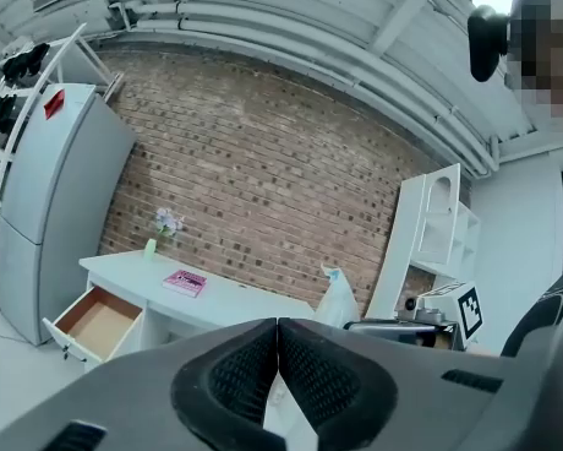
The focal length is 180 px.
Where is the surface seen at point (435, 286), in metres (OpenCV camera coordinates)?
(1.644, 0.639, 1.607)

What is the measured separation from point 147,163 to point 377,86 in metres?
2.043

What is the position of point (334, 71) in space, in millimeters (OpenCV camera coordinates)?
(483, -1383, 1367)

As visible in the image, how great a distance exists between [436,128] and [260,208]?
6.369ft

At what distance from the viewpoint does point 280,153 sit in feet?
4.658

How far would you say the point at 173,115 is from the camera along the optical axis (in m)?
1.269

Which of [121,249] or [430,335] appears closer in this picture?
[430,335]

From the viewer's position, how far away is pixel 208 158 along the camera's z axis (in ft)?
4.309

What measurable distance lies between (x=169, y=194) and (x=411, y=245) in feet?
6.162

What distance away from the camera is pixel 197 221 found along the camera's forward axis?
4.211ft

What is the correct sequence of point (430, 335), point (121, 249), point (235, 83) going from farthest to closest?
point (235, 83) → point (121, 249) → point (430, 335)

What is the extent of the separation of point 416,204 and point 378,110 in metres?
1.068

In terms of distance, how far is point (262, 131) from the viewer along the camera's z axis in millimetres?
1400

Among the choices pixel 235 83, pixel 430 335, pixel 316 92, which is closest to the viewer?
pixel 430 335

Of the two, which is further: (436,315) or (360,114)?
(360,114)

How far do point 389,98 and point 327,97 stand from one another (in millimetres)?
605

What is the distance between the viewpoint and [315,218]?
1.451 meters

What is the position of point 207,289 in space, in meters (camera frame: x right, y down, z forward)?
(-0.406, 0.353, 0.943)

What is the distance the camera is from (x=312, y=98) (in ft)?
4.924

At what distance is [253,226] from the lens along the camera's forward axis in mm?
1360

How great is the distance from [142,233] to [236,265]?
764 mm

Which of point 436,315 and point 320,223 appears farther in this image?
point 320,223

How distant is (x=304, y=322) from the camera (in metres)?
0.098
